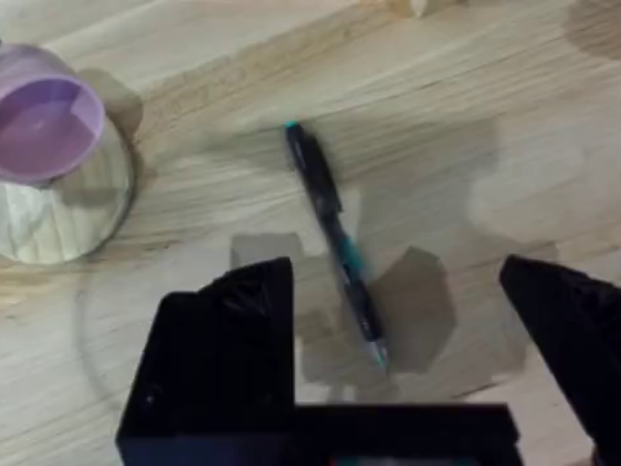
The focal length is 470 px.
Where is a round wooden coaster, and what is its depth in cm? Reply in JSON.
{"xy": [43, 225], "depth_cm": 26.7}
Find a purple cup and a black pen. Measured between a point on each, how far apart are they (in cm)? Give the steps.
Purple cup: pixel (29, 110), depth: about 23.3 cm
Black pen: pixel (304, 148), depth: about 26.1 cm
Gap across the image: about 13.8 cm
Depth gap = 26.1 - 23.3 = 2.8 cm
Straight-line distance = sqrt(gap across the image^2 + depth gap^2) = sqrt(13.8^2 + 2.8^2) = 14.1 cm
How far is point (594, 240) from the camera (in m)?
0.26
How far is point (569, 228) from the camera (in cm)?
26.4
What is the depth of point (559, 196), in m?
0.27
